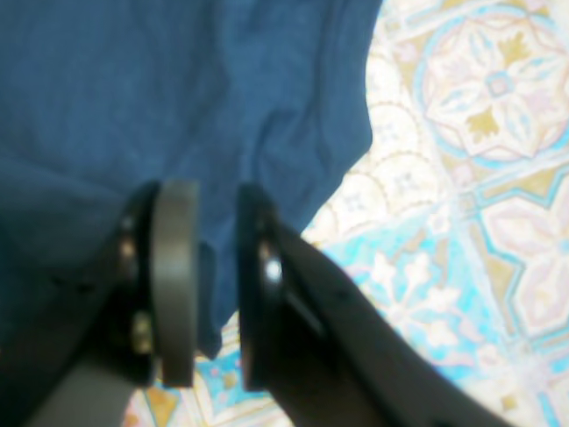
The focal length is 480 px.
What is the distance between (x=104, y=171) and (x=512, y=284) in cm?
21.4

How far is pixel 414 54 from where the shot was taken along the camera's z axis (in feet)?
0.895

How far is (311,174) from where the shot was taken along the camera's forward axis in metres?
0.253

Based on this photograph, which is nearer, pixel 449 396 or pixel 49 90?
pixel 449 396

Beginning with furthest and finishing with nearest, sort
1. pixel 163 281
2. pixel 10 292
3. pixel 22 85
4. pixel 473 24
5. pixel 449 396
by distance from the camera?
pixel 473 24 > pixel 22 85 > pixel 10 292 > pixel 163 281 > pixel 449 396

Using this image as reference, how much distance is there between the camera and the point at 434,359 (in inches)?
9.69

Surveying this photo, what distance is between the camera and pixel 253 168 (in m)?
0.250

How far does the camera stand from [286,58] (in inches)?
10.24

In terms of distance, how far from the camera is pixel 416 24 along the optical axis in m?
0.276

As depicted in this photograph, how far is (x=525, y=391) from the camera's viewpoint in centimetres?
24.8

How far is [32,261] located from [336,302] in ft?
0.590

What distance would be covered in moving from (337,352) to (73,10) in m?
0.254

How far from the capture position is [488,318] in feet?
0.828

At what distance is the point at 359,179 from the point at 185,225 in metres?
0.175

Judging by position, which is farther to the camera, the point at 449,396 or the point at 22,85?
the point at 22,85

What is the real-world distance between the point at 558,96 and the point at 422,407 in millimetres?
261

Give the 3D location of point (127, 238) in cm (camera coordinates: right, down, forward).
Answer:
(-3.1, 0.5, 9.1)

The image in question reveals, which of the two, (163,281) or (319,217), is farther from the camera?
(319,217)

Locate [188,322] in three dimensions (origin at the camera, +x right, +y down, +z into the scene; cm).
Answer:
(-1.9, 2.2, 9.2)

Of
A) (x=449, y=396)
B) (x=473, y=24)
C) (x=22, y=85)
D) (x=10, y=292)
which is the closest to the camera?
(x=449, y=396)

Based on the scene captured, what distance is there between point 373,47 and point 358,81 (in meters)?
0.023

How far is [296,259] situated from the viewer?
0.299 feet

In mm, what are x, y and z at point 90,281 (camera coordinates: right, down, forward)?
(-35, 12, 83)
